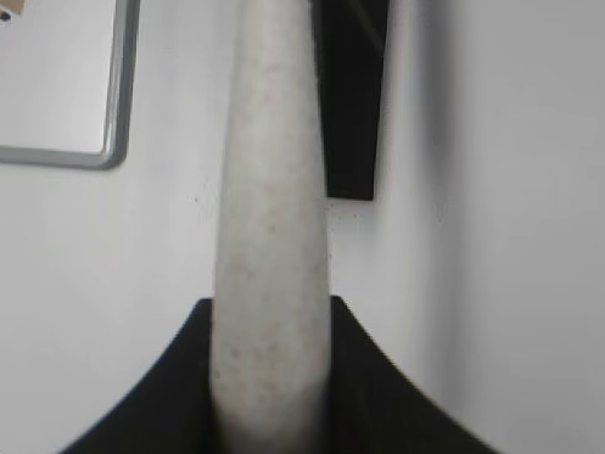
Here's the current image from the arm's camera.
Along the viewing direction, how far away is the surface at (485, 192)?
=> The surface at (485, 192) lies at roughly 0.316 meters from the camera.
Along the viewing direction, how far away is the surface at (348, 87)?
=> The surface at (348, 87) lies at roughly 0.318 meters from the camera.
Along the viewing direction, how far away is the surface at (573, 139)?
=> The surface at (573, 139) lies at roughly 0.313 meters from the camera.
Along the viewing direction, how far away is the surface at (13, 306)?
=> The surface at (13, 306) lies at roughly 0.337 meters from the camera.
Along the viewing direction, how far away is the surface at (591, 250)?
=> The surface at (591, 250) lies at roughly 0.311 meters from the camera.
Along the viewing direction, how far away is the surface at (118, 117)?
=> The surface at (118, 117) lies at roughly 0.329 meters from the camera.
